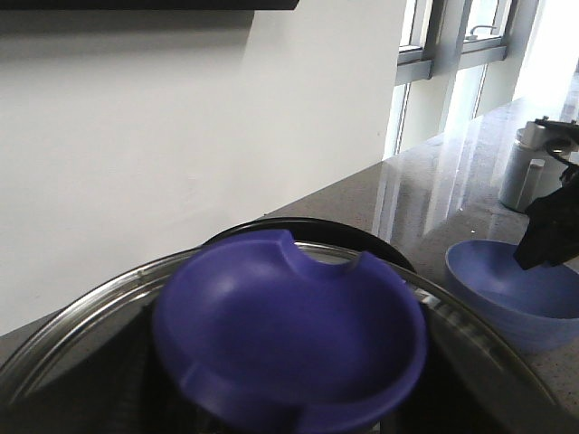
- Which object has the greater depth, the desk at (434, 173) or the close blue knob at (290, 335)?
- The desk
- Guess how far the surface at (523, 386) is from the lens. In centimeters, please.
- Around 7.6 centimeters
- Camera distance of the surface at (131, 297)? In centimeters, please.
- Around 16.5 centimeters
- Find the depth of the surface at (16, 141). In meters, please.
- Around 0.382 meters
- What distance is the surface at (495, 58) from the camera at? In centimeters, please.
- Around 201.3 centimeters
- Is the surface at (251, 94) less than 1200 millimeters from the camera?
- Yes
